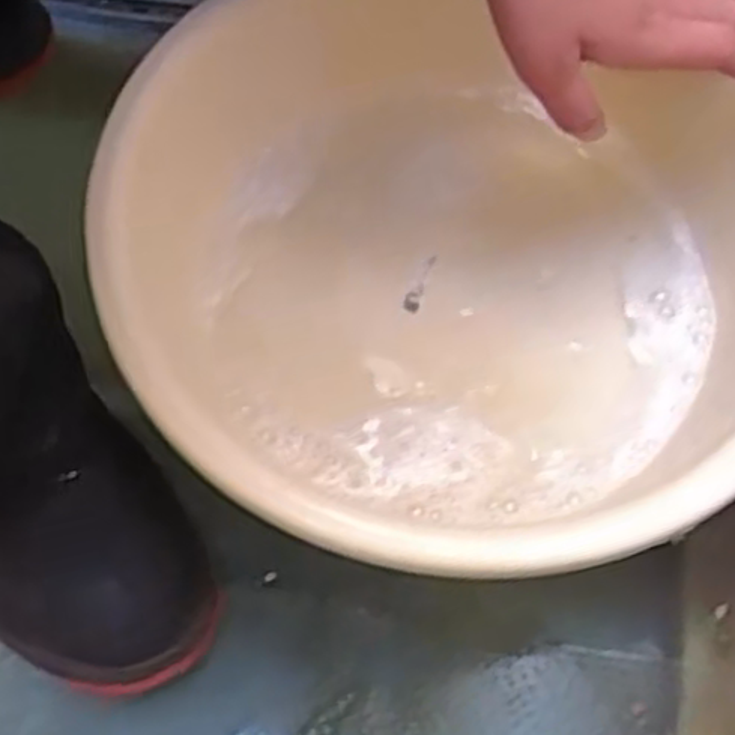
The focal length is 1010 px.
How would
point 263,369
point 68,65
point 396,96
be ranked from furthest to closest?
point 68,65, point 396,96, point 263,369

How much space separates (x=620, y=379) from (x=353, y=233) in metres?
0.165

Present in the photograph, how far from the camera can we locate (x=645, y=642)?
0.487 meters

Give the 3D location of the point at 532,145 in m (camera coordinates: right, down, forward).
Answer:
(0.097, -0.131, 0.588)

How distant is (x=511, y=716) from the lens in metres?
0.471

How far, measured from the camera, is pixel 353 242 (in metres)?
0.559

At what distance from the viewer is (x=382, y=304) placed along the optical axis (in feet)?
1.797

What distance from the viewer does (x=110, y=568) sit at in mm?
449

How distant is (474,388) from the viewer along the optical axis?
1.721 ft

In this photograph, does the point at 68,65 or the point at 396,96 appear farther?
the point at 68,65

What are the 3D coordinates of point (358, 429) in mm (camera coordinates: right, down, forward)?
(-4, 30, 497)

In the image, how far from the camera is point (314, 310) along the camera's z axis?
54.1cm

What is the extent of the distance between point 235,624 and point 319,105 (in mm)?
283

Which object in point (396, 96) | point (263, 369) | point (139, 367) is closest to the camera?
point (139, 367)

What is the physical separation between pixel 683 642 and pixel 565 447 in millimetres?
107

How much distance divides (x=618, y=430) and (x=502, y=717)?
14.5cm

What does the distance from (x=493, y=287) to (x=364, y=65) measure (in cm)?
14.7

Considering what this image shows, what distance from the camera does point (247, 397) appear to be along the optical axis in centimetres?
50.9

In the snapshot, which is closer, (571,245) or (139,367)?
(139,367)

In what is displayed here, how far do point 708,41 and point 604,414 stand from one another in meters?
0.183

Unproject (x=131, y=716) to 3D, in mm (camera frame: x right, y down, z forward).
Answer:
(-107, 158, 474)

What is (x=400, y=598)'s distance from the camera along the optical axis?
0.493 meters

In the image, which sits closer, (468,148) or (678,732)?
(678,732)
